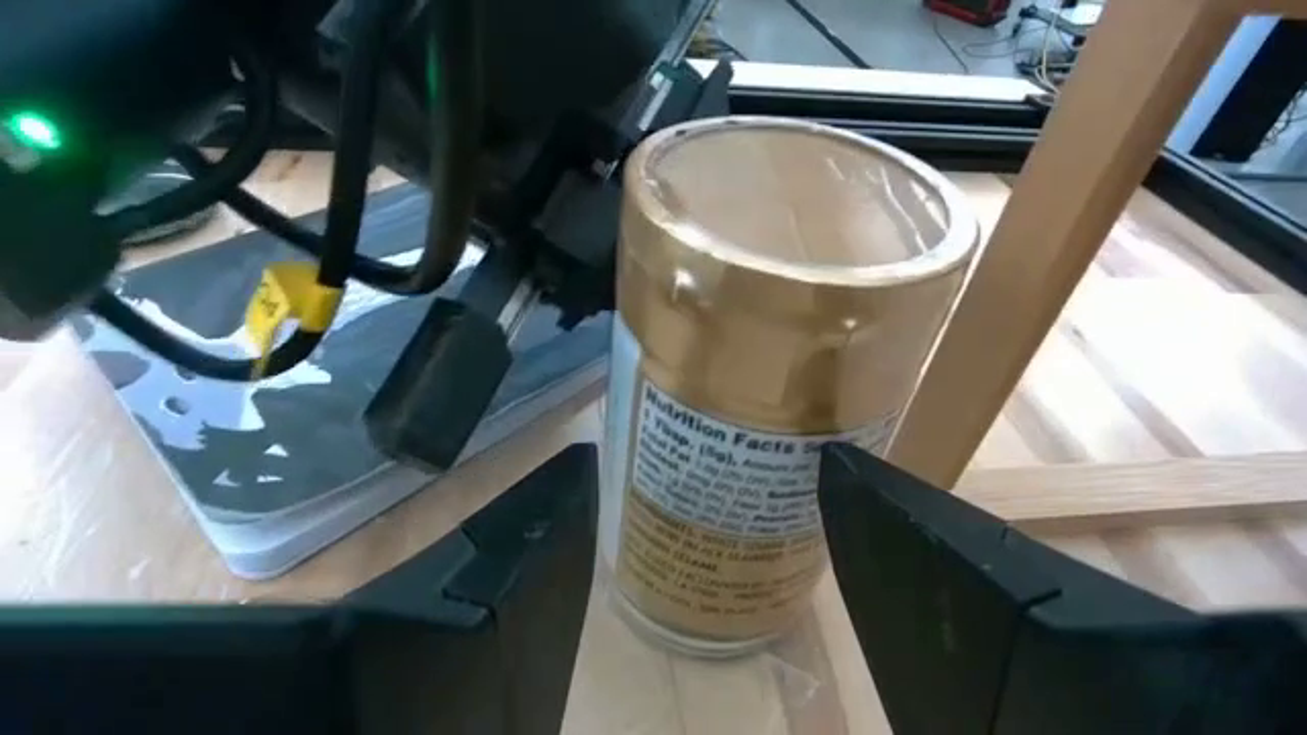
Length of the tan-lidded jar (longest side) (cm)? Leave out the unit. Answer: 11.7
Judging by the image, how wide do you think the tan-lidded jar is (cm)? Leave out the unit. Answer: 5.5
